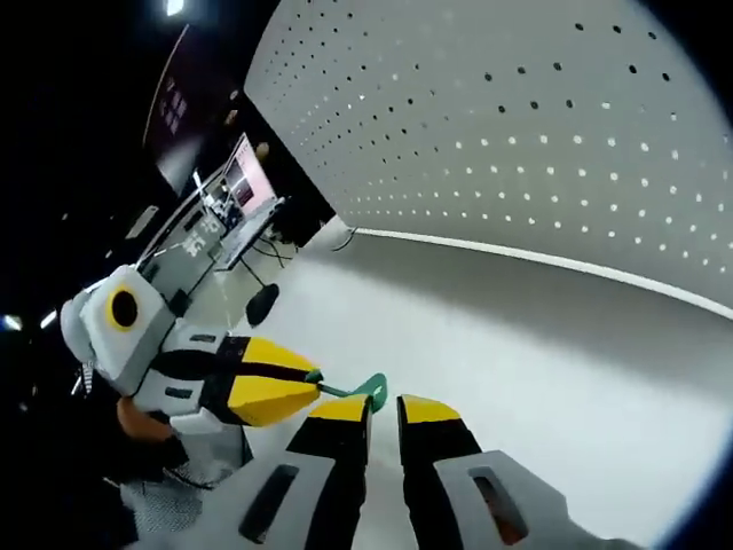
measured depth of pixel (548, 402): 13 centimetres
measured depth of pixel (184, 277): 441 centimetres
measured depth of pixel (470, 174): 19 centimetres
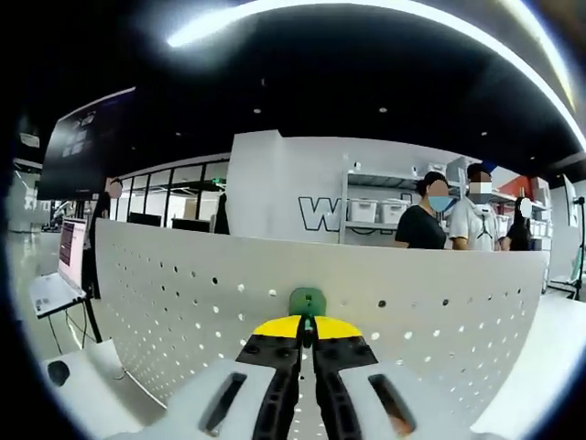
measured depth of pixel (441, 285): 11 centimetres
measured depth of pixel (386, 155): 252 centimetres
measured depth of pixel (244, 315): 14 centimetres
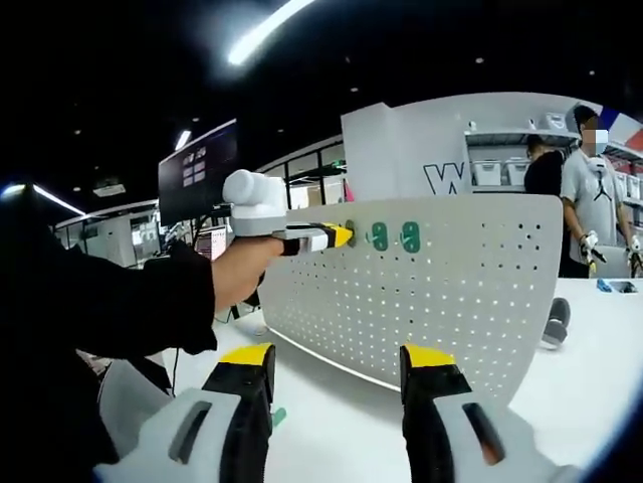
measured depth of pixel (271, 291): 58 centimetres
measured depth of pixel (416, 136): 245 centimetres
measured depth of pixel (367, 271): 35 centimetres
